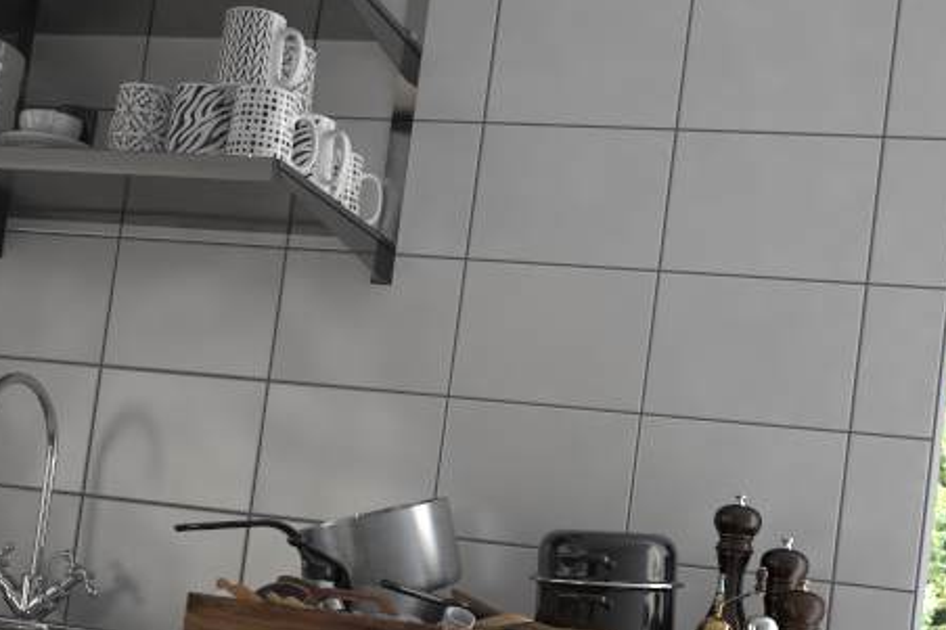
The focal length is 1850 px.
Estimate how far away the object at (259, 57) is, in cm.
231.6
